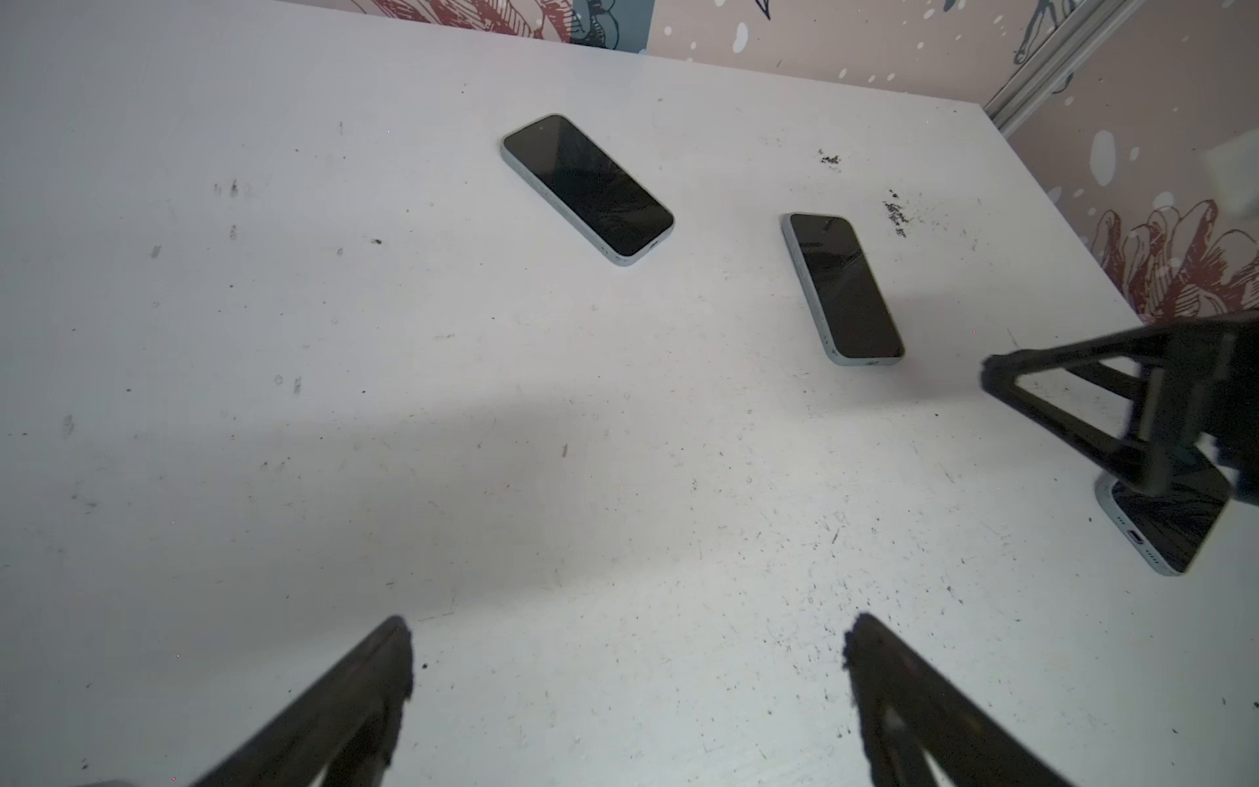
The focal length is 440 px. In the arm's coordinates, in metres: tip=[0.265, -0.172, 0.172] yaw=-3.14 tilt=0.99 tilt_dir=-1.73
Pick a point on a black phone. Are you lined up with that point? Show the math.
Black phone: at (553, 154)
Where the gripper would land, going straight down: (546, 644)
Offset right in the picture ≈ -0.023 m
Offset up in the picture ≈ 0.338 m
Picture right, in the arm's axes = (cos(yaw), sin(yaw)) = (cos(-3.14), sin(-3.14)) = (-1.000, -0.002)
Picture up, in the arm's axes = (-sin(yaw), cos(yaw)) = (0.002, -1.000)
Move = offset right · picture right + offset up · picture up = -0.023 · (-1.000, -0.002) + 0.338 · (0.002, -1.000) = (0.024, -0.338) m
Goal = tip + move = (0.265, -0.172) + (0.024, -0.338) = (0.289, -0.510) m
Distance to move = √(0.024² + (-0.338)²) = 0.339 m
Lined up (within 0.02 m)? 0.339 ≥ 0.02, so no
